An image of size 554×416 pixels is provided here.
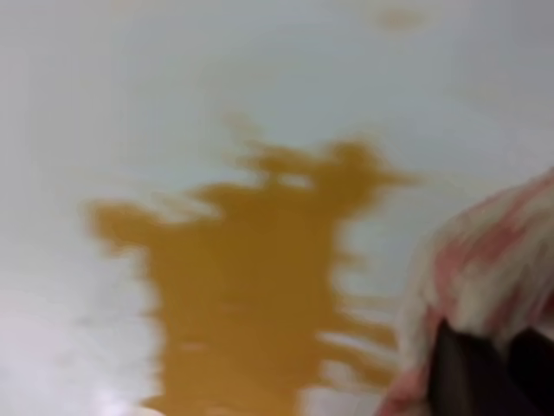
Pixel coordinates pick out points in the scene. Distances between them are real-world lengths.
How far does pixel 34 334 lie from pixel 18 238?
0.173 feet

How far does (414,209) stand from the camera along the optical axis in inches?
8.90

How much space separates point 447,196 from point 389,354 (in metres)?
0.073

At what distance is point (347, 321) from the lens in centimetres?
23.9

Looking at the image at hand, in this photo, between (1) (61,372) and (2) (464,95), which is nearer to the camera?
(2) (464,95)

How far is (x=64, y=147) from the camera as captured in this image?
26.0 cm

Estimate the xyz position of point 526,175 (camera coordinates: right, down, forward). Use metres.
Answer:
(0.104, -0.019, 0.213)

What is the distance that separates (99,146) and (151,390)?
12.6 cm

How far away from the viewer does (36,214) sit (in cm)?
27.0

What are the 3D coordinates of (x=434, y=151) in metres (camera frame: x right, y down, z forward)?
(0.070, -0.030, 0.221)

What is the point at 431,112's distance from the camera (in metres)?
0.220

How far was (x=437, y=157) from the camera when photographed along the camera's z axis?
0.221 metres

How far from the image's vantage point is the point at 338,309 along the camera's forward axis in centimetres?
24.0

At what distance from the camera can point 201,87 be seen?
0.805 feet

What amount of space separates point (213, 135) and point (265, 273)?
6.9 centimetres

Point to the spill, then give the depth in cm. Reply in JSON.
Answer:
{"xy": [252, 287], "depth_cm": 25.0}
